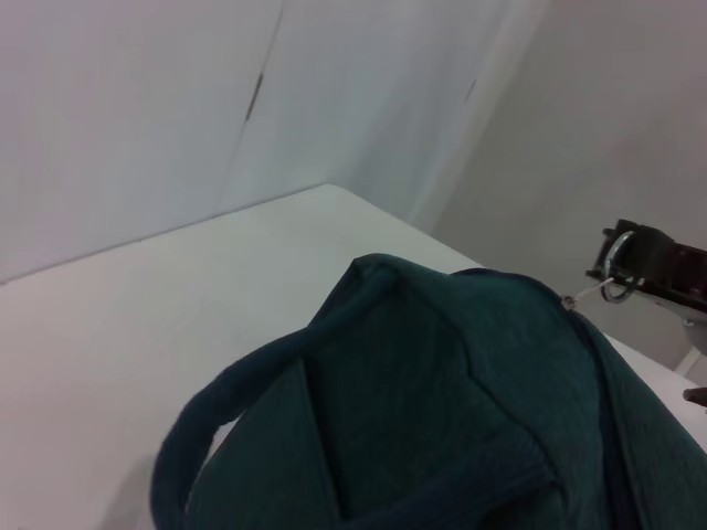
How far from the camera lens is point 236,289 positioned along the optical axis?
0.555 metres

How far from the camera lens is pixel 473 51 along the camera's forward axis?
107.6 centimetres

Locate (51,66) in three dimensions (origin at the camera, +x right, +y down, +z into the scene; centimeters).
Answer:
(-16.4, -11.3, 37.9)

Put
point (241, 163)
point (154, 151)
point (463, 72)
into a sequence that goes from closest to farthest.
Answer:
point (154, 151) < point (241, 163) < point (463, 72)

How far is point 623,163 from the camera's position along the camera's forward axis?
4.662 feet

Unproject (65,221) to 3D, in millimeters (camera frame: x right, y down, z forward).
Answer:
(-192, -32, 463)

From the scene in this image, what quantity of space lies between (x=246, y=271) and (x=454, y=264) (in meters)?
0.295

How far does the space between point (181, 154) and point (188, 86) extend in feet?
0.201

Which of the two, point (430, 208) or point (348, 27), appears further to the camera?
point (430, 208)

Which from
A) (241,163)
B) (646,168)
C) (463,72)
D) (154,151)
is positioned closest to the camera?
(154,151)

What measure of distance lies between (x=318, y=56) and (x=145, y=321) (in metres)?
0.315

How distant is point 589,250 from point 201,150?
1.136m

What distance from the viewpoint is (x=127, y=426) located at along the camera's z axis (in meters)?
0.387

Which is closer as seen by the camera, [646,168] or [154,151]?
[154,151]

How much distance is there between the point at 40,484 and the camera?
333 millimetres

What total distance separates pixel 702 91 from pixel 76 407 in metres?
1.354

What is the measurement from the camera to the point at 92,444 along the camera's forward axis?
366 millimetres

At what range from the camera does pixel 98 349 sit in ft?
1.410

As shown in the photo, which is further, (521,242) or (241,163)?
(521,242)

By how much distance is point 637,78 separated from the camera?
1.367m

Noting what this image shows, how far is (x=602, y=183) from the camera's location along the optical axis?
1443mm

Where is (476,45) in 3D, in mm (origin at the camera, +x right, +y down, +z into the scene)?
(207, -355, 1078)

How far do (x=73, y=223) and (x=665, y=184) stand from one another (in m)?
1.281
